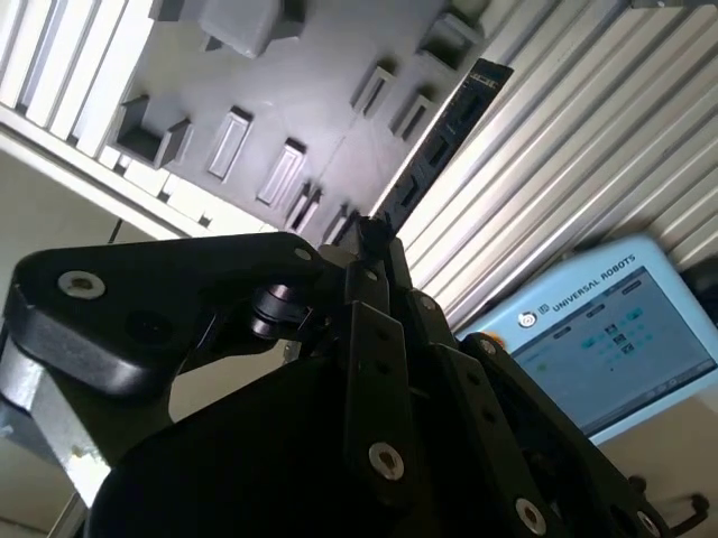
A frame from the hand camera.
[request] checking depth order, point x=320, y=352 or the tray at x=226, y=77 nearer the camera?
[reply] point x=320, y=352
